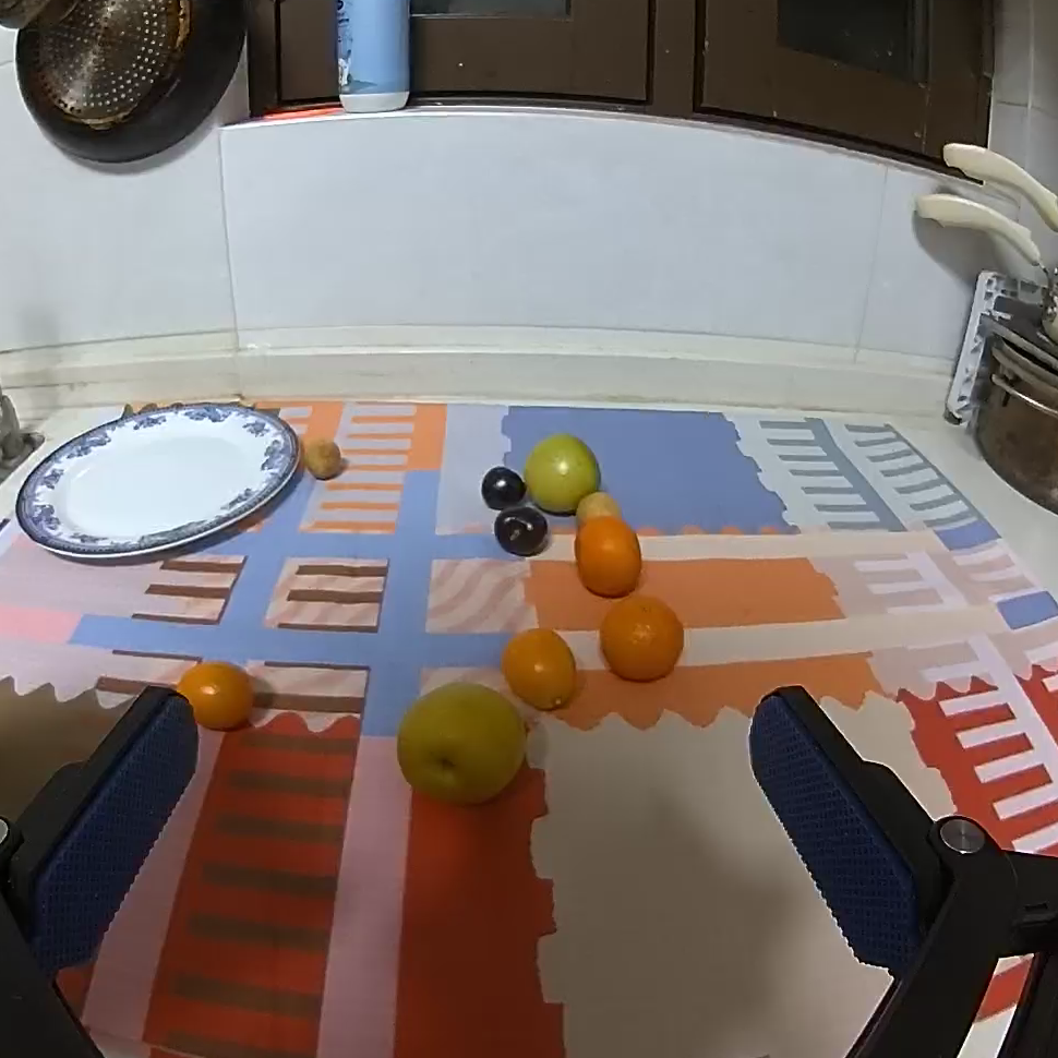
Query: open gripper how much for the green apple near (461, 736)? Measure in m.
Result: about 0.048 metres
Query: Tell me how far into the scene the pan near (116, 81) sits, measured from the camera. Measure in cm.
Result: about 40.8 centimetres
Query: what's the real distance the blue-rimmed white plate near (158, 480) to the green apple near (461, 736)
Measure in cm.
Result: about 33.7 centimetres
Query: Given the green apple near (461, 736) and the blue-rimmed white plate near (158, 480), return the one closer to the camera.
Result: the green apple
